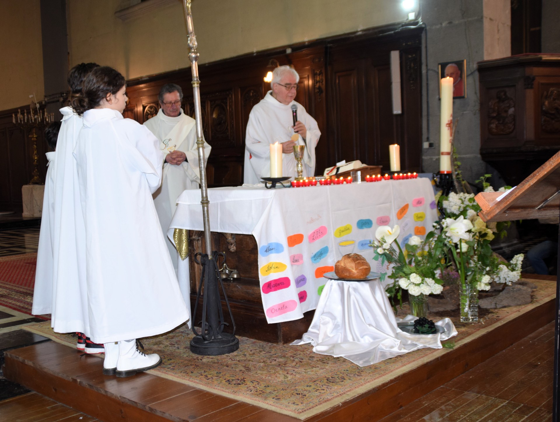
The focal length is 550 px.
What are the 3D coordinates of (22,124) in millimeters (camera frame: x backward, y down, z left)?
(-11906, -1862, 5518)

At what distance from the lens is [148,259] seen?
2721 millimetres

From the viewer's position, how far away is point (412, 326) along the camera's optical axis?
3.18m

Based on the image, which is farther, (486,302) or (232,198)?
(486,302)

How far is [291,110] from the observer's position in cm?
396

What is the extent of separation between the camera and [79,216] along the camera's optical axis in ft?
9.24

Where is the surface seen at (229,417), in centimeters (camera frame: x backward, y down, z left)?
(-216, 80, 20)

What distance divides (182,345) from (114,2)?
9.73 metres

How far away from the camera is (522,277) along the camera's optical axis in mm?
4738

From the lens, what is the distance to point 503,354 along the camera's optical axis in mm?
3270

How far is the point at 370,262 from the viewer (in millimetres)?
3641

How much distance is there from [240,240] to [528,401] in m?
1.75

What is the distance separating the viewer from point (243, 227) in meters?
3.09

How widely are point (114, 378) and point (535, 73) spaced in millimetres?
5289

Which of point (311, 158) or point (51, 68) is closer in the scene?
point (311, 158)

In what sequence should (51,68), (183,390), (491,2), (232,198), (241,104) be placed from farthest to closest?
(51,68) > (241,104) > (491,2) > (232,198) > (183,390)

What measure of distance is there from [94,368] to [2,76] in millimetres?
13636

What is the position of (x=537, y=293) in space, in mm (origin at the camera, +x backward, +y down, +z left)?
(-4125, 615, -1916)

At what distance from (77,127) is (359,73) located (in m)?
5.30

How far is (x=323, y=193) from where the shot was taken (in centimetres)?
323

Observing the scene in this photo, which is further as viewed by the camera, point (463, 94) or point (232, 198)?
point (463, 94)

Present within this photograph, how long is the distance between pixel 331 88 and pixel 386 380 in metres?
6.06

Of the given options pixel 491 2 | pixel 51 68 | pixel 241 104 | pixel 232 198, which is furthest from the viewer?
pixel 51 68
